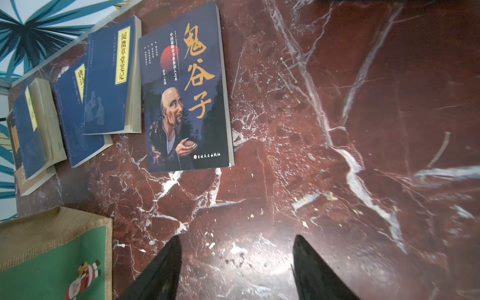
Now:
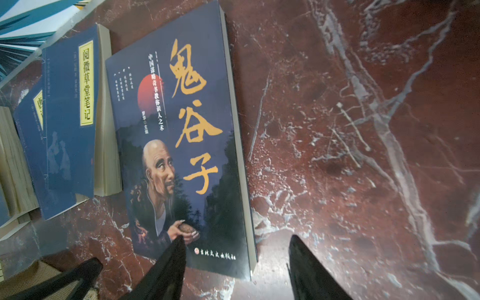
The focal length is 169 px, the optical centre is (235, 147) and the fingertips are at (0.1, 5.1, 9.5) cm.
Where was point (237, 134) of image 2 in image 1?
[223, 78]
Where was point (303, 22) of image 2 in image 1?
[263, 14]
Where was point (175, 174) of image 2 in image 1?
[183, 108]
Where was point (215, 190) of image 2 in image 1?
[209, 113]
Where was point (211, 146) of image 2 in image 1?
[207, 86]
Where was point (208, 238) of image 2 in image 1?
[203, 146]
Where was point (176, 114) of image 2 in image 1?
[186, 69]
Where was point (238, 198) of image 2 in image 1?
[222, 116]
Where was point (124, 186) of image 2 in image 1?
[144, 125]
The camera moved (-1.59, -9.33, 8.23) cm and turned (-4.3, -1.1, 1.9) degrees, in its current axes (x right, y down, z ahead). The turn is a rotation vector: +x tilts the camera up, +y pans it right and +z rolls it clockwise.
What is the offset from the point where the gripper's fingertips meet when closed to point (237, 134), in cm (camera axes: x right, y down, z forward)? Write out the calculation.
Match in image 1: (223, 78)
Lens distortion: small, but non-square pixels can throw off triangulation
Depth by eye ≈ 13.9 cm
Right of the camera = (x - centre x) * depth / focal length = (237 - 235) * 13.9 / 169 = 0.2 cm
Down from the camera = (y - centre y) * depth / focal length = (134 - 147) * 13.9 / 169 = -1.1 cm
Offset = (right, down, depth) - fingertips = (0.2, -1.1, 13.9) - (0.1, 5.1, 9.5) = (0.1, -6.2, 4.4) cm
Would closing now pinch that exact spot? no
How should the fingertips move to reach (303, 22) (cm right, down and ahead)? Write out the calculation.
Match in image 1: (263, 14)
Lens distortion: small
Without the rotation = (263, 14) rotated by (4.3, 1.1, -1.9) degrees = (263, -9)
Disparity in x = 263 - 303 = -40 px
Pixels from centre = 263 - 235 = 28 px
Depth = (focal length * move right - pixels from centre * move ahead) / disparity = (169 * (-1.59) - 28 * 8.23) / (-40) = (-268.71 - 230.44) / (-40) = -499.15 / (-40) = 12.5 cm
Right of the camera ≈ 5.1 cm
Down from the camera ≈ -8.6 cm
Offset = (right, down, depth) - fingertips = (5.1, -8.6, 12.5) - (0.1, 5.1, 9.5) = (5.0, -13.7, 3.0) cm
Would closing now pinch that exact spot? no
